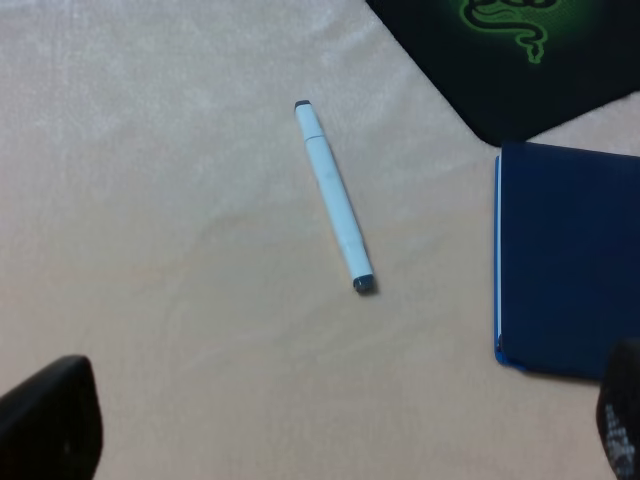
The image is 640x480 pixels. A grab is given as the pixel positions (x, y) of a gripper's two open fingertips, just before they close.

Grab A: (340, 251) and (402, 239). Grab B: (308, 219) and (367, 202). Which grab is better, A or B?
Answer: B

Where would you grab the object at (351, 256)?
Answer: [[303, 195], [356, 183]]

